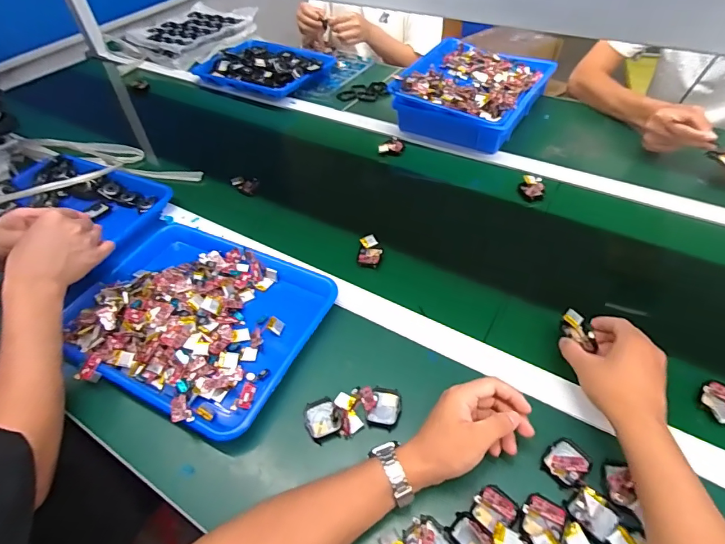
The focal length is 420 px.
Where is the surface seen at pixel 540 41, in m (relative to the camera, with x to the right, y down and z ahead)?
(0.929, -1.202, 2.177)

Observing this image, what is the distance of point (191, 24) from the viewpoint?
4.079 feet

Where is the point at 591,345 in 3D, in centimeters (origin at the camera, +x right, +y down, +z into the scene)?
(27.0, 8.7, 49.1)

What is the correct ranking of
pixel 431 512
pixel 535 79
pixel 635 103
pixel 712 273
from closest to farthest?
pixel 431 512
pixel 635 103
pixel 535 79
pixel 712 273

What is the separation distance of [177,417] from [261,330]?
5.50 inches

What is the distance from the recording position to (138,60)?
1.165 metres

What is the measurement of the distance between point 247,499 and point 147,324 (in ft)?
0.820

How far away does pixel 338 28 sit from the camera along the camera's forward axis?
1050 mm

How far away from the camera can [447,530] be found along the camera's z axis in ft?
1.266

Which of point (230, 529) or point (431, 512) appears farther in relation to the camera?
point (431, 512)

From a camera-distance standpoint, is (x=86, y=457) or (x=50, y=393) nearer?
(x=50, y=393)

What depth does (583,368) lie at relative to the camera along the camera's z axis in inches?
17.24

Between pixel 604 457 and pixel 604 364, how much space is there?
94mm

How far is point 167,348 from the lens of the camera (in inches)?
20.07

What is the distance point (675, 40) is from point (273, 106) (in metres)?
0.894

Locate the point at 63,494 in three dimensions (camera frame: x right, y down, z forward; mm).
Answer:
(-403, 299, 561)

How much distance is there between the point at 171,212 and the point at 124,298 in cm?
21.1

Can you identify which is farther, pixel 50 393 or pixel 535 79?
pixel 535 79

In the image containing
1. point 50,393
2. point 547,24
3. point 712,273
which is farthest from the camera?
point 712,273

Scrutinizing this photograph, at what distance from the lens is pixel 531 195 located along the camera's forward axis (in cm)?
71.0

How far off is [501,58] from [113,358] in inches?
37.40

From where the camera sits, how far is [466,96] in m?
0.810

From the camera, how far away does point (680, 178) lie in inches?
30.77
